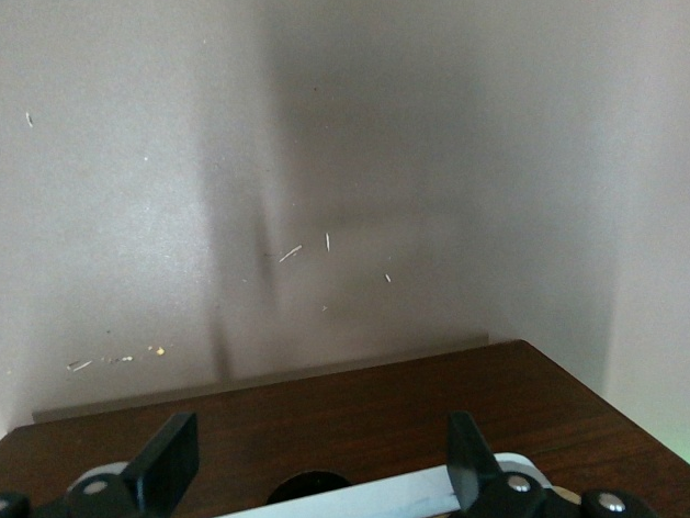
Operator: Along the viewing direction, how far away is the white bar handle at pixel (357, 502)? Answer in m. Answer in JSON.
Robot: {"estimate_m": 0.156}
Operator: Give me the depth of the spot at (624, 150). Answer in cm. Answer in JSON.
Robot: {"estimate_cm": 29.1}
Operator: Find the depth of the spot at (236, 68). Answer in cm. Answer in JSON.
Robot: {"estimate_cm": 23.1}
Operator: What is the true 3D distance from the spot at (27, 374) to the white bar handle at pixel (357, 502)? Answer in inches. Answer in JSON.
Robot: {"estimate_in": 8.4}
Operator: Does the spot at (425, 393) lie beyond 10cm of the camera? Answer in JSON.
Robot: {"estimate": true}
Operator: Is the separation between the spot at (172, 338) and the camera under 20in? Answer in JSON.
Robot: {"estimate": true}
